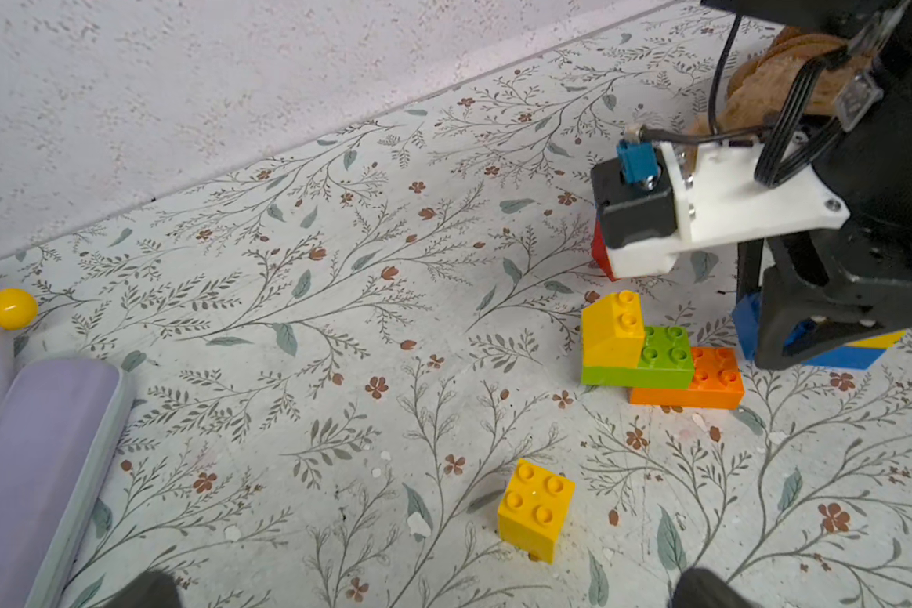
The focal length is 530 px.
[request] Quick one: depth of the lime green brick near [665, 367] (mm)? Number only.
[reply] 310
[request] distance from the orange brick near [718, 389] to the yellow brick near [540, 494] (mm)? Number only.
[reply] 129
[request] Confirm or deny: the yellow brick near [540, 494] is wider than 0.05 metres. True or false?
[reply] False.
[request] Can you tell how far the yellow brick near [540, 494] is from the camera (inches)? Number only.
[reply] 10.8
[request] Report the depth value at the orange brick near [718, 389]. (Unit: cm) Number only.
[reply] 31.4
